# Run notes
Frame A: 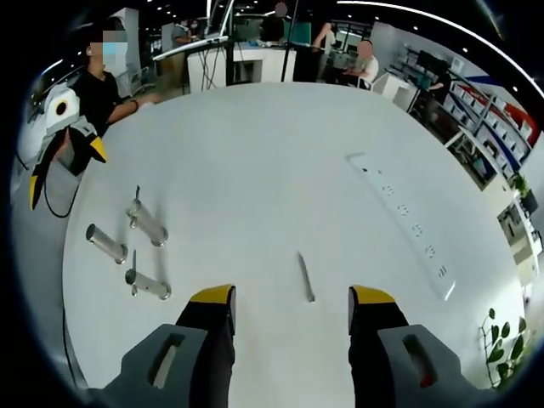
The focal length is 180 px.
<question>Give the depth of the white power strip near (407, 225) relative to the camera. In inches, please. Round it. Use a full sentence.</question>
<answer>The z-distance from the camera to the white power strip near (407, 225) is 9 inches.</answer>
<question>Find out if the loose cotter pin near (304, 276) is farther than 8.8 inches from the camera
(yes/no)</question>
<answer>no</answer>
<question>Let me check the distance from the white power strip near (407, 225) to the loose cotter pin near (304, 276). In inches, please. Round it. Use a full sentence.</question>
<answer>Taking depth into account, the white power strip near (407, 225) and the loose cotter pin near (304, 276) are 7 inches apart.</answer>
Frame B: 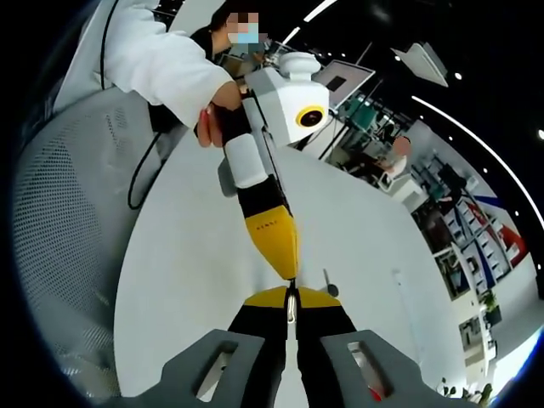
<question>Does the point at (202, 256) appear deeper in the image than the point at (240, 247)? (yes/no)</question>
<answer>no</answer>
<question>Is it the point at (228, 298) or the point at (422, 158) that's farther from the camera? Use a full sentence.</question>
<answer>Of the pair the point at (228, 298) and the point at (422, 158), the one farther out is the point at (422, 158).</answer>
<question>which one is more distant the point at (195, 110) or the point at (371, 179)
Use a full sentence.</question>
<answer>Of the point at (195, 110) and the point at (371, 179), the more distant from the viewpoint is the point at (371, 179).</answer>
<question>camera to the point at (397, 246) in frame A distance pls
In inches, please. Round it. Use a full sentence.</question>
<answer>From where the picture was taken, the point at (397, 246) in frame A is about 8 inches away.</answer>
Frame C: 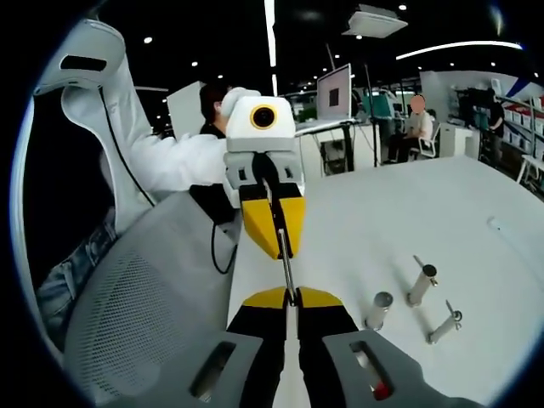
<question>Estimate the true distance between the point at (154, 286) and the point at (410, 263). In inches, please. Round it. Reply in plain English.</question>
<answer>Straight-line distance, the point at (154, 286) to the point at (410, 263): 15 inches.</answer>
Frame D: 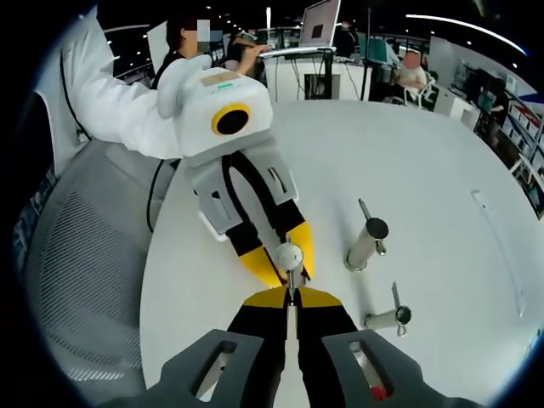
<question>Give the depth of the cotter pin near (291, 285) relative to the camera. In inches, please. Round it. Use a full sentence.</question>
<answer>From the viewpoint of this photo, the cotter pin near (291, 285) is 5 inches away.</answer>
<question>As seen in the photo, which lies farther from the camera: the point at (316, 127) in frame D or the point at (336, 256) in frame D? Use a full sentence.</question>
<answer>Of the point at (316, 127) in frame D and the point at (336, 256) in frame D, the camera is farther from the point at (316, 127) in frame D.</answer>
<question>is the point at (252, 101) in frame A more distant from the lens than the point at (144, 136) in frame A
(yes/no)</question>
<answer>yes</answer>
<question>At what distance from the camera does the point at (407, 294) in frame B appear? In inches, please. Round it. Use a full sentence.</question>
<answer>Relative to the camera, the point at (407, 294) in frame B sits at a depth of 15 inches.</answer>
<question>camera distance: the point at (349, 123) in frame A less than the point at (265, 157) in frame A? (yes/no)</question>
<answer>no</answer>
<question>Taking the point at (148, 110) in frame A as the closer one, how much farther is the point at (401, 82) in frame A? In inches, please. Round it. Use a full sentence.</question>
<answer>From the camera, the point at (401, 82) in frame A is more distant than the point at (148, 110) in frame A by 70 inches.</answer>
